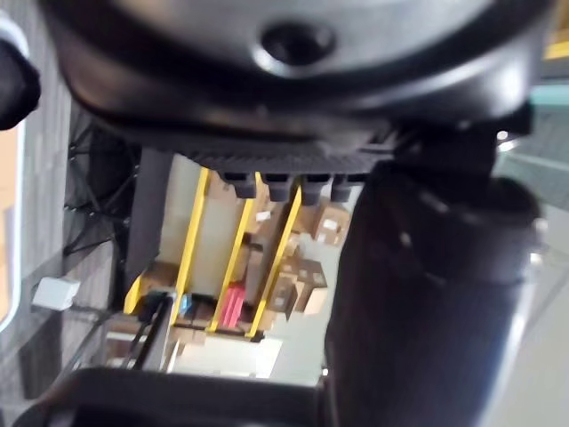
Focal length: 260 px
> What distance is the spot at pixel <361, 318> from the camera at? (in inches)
2.6 inches
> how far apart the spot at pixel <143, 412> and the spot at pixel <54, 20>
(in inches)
3.6 inches
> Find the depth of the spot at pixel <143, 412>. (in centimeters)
7.4 centimeters
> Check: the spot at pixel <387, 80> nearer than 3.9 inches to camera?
yes
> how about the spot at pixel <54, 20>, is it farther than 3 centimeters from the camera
yes
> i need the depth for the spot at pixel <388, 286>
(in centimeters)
6.1 centimeters
